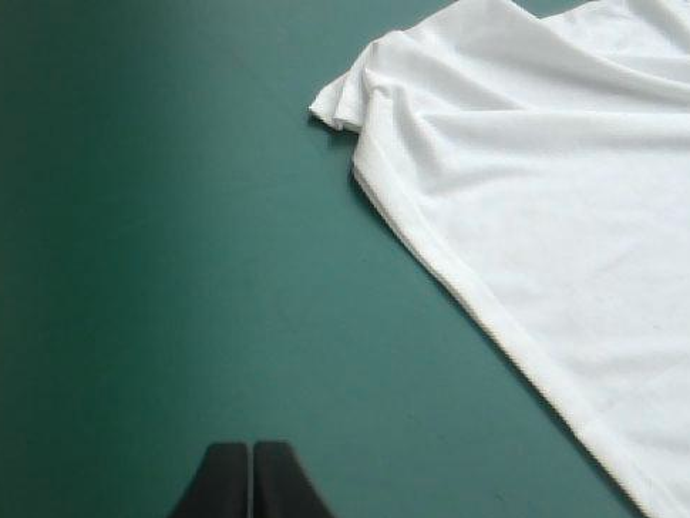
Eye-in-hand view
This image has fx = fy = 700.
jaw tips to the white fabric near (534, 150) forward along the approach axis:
0.40 m
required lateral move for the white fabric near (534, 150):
Right
